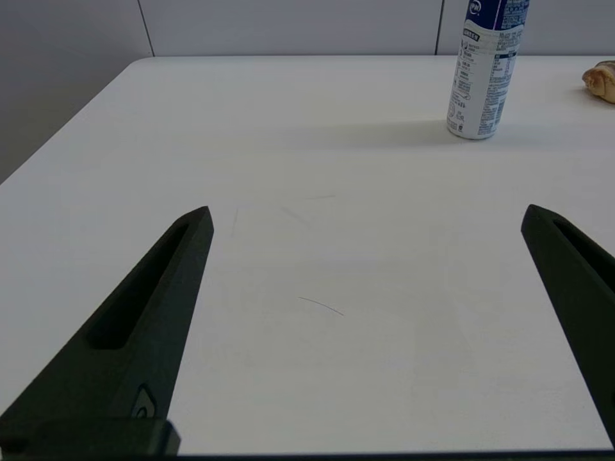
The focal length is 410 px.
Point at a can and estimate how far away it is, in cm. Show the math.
Pixel: (482, 106)
Edge pixels: (457, 60), (512, 72)
Size in pixels = sqrt((512 - 457)^2 + (72 - 60)^2) = 56 px
Physical size ≈ 4.8 cm
Depth = focal length * physical size / size in pixels = 410 * 4.8 / 56 = 35.1 cm
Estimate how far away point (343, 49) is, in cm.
58.0
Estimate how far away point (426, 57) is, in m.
0.580
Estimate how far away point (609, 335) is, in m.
0.082
